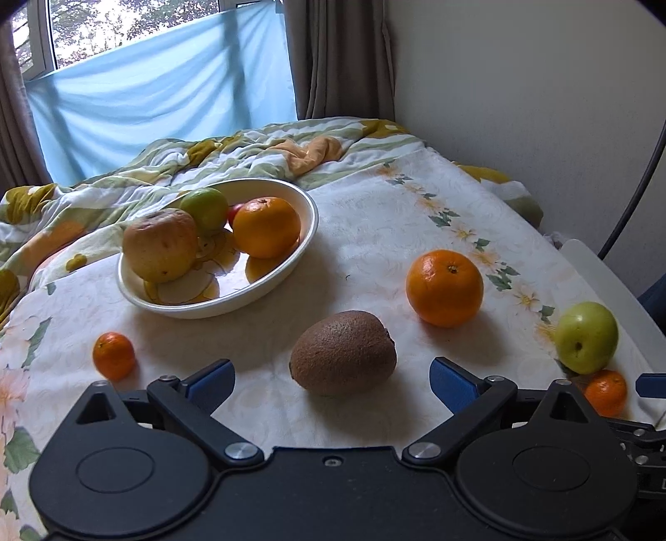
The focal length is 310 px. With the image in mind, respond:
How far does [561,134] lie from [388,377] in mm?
778

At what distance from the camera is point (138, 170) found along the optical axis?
82.7cm

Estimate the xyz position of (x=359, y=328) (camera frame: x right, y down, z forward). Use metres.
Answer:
(0.015, 0.021, 0.174)

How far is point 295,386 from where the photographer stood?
0.189 metres

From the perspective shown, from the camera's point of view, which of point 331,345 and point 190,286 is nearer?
point 331,345

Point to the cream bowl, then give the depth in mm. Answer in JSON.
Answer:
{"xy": [308, 224], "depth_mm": 264}

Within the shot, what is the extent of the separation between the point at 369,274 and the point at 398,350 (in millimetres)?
76

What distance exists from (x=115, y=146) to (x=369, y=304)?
1.520m

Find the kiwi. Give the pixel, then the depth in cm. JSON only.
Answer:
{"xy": [343, 352], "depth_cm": 16.7}

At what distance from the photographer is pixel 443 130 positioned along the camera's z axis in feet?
3.205

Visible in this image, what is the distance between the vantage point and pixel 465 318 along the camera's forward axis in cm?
19.8

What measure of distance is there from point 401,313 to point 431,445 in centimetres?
16.7

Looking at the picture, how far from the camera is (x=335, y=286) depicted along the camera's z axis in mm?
248

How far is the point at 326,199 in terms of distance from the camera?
0.345 meters

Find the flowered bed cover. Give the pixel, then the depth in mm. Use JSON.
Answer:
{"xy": [374, 217], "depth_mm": 315}

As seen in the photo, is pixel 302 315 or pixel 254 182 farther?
pixel 254 182

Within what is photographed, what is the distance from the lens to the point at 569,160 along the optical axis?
551 mm

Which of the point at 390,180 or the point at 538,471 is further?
the point at 390,180

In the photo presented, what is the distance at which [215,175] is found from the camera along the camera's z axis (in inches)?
32.56

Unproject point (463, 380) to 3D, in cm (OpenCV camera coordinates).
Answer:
(4.9, 3.4, 10.7)
